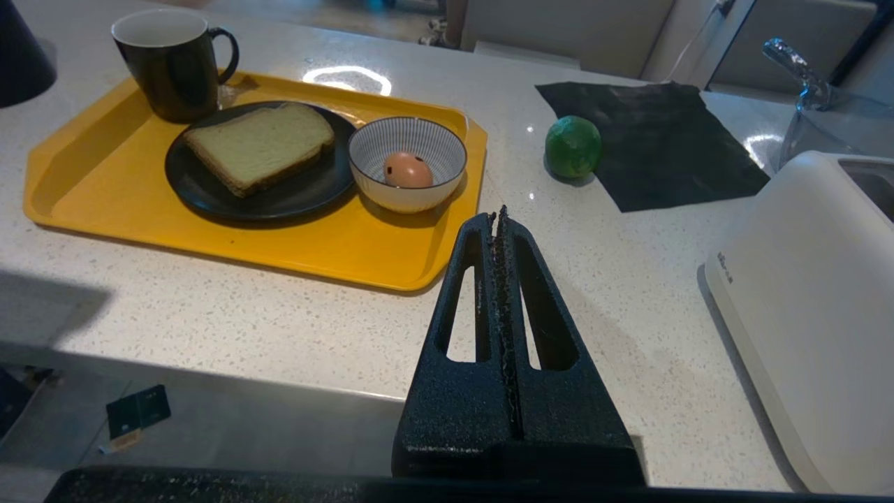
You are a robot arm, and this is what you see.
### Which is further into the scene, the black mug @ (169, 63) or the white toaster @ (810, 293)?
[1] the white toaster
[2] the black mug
[2]

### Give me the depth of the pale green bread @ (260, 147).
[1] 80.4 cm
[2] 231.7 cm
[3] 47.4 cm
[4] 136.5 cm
[3]

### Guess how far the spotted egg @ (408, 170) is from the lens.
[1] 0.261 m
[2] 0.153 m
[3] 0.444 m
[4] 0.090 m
[3]

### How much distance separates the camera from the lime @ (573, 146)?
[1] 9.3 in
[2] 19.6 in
[2]

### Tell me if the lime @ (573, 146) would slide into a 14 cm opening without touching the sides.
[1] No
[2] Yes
[2]

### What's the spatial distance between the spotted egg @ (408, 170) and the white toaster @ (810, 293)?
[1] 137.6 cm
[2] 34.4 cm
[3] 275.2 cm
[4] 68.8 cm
[2]

